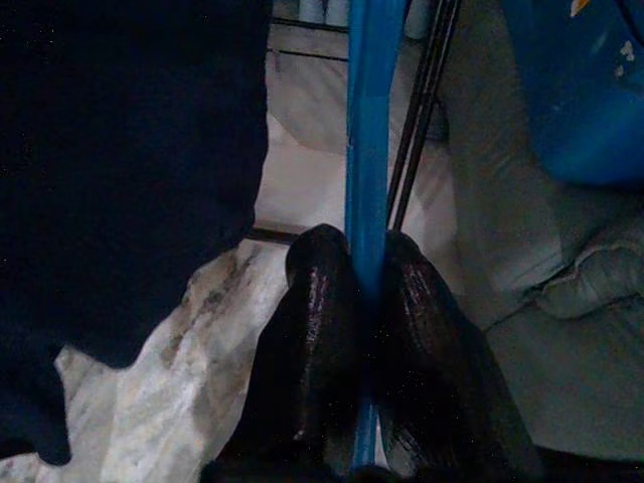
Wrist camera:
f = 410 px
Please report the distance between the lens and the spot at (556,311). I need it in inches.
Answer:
19.3 inches
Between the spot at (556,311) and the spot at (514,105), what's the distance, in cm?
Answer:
27.3 centimetres
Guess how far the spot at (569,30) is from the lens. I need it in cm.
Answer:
42.9 centimetres
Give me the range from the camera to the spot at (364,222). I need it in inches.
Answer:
2.9 inches
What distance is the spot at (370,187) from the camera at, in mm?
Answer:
74 millimetres
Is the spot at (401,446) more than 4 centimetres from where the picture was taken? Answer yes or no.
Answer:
yes
